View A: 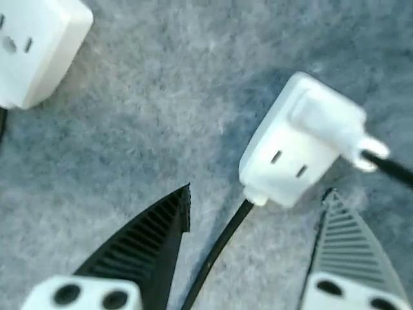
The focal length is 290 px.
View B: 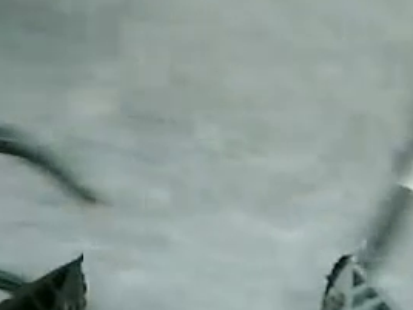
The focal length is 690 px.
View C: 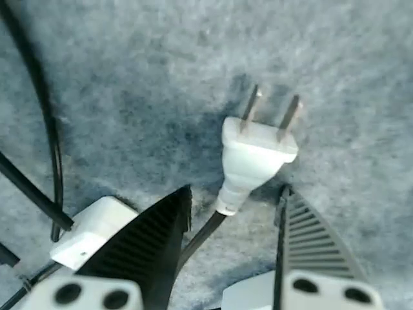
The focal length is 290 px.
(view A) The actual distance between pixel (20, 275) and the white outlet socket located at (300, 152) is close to 20.1cm.
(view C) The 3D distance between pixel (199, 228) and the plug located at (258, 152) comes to 6.7cm.
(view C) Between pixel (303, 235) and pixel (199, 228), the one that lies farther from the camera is pixel (199, 228).
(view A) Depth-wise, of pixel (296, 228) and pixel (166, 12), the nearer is pixel (166, 12).
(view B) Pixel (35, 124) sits 18.0cm from the camera.
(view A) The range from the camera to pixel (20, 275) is 19.9cm.
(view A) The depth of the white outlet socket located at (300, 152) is 13.6cm.
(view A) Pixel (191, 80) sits 15.1cm from the camera.
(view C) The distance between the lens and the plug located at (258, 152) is 10.4cm.
